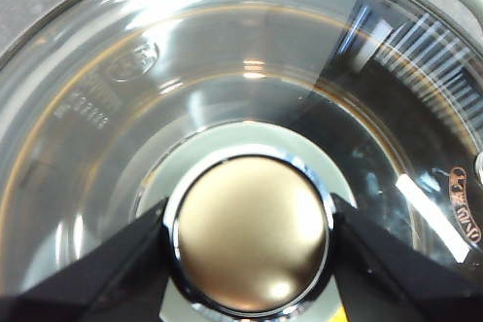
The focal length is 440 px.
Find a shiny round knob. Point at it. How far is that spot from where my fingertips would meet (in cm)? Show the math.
Where the fingertips would meet: at (249, 211), depth ≈ 13.3 cm
Shiny round knob: at (253, 221), depth ≈ 9.6 cm
Forward = object depth − fingertip depth = 9.6 − 13.3 = -3.7 cm
Right of the fingertips ≈ 0.1 cm
Down from the fingertips ≈ -0.5 cm
Total distance = √(forward² + right² + down²) = √((-3.7)² + 0.1² + (-0.5)²) = 3.7 cm
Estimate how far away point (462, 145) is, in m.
0.180
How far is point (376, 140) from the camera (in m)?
0.183
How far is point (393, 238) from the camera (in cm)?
8.6
